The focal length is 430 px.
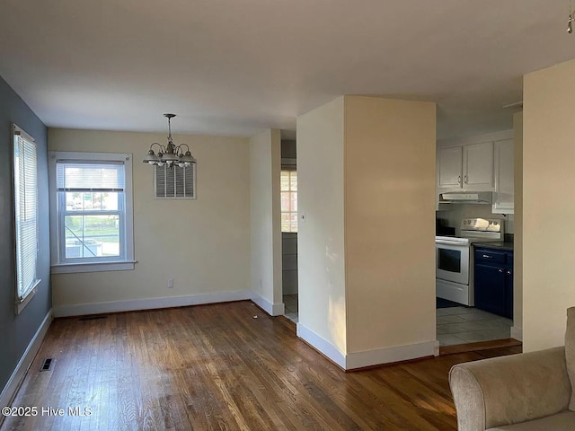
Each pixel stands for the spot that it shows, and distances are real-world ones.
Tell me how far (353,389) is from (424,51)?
2440 mm

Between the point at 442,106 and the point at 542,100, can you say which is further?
the point at 442,106

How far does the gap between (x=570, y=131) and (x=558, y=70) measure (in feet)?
1.38

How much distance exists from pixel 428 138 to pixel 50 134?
14.3ft

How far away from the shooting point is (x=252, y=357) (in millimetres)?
3998

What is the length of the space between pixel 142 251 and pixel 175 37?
12.9ft

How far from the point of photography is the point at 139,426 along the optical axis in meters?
2.75

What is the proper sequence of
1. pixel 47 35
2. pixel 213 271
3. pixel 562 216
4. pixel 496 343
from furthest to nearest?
pixel 213 271, pixel 496 343, pixel 562 216, pixel 47 35

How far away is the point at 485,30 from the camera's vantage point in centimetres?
221

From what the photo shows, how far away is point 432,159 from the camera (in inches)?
153

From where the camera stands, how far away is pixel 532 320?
9.81 feet

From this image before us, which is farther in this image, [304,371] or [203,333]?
[203,333]

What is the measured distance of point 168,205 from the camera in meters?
5.79

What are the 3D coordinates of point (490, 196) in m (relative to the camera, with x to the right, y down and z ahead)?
(2.66, -0.25, 5.64)

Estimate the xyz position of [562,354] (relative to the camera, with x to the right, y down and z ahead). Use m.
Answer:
(1.39, 0.70, 2.17)

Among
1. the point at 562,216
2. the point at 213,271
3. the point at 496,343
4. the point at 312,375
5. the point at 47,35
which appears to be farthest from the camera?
the point at 213,271

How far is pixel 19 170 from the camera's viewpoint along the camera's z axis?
11.7ft

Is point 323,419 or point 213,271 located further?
point 213,271

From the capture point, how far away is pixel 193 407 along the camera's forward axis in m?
3.02

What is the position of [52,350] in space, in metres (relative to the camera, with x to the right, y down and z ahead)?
(-2.30, 1.32, 4.20)

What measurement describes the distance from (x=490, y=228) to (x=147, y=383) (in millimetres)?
4972

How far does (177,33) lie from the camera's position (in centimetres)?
222

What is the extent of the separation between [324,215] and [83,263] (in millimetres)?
3306
